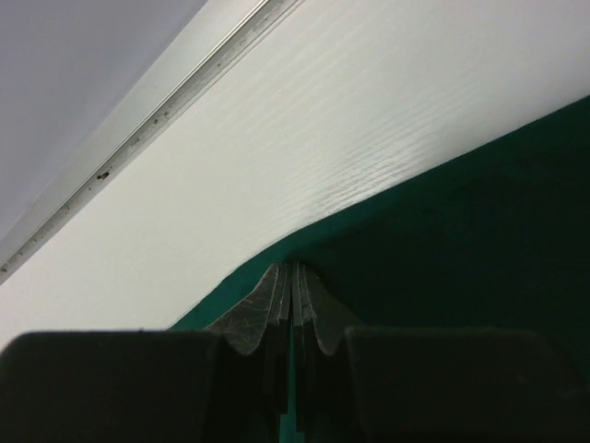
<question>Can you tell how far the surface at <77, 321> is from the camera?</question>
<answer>In this image, the depth of the surface at <77, 321> is roughly 248 millimeters.</answer>
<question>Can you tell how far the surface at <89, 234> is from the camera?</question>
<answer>In this image, the depth of the surface at <89, 234> is roughly 218 millimeters.</answer>
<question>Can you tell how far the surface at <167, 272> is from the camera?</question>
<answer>In this image, the depth of the surface at <167, 272> is roughly 187 millimeters.</answer>
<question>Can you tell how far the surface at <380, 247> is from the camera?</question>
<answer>In this image, the depth of the surface at <380, 247> is roughly 131 millimeters.</answer>
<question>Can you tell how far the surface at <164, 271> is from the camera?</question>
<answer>In this image, the depth of the surface at <164, 271> is roughly 188 millimeters.</answer>
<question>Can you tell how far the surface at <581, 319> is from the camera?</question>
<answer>In this image, the depth of the surface at <581, 319> is roughly 105 millimeters.</answer>
